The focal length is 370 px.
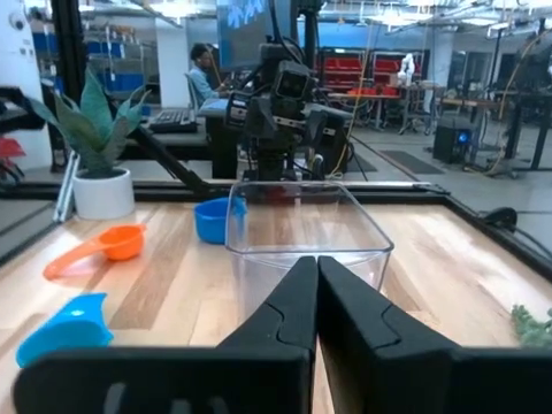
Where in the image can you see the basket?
(305, 230)

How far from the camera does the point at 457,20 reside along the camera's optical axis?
422.7 centimetres

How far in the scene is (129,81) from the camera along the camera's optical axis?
14.479ft

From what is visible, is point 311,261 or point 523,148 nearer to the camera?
point 311,261

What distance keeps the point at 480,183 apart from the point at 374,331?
14.367ft

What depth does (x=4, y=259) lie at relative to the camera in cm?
51.6

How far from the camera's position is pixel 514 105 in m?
4.22

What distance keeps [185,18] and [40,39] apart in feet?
5.85

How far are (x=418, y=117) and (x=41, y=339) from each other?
15.767 feet

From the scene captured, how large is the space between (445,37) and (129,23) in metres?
3.64

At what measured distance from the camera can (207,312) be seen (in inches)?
16.24

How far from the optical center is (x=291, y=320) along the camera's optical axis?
0.07m

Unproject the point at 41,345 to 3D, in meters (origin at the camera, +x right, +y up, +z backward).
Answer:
(-0.200, -0.119, -0.319)

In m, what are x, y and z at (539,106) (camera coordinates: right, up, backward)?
(2.988, 1.139, -4.137)

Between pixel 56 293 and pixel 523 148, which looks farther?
pixel 523 148

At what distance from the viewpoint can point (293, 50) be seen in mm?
643

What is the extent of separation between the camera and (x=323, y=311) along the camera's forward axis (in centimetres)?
8.8

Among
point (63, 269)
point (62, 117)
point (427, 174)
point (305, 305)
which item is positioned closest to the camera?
point (305, 305)
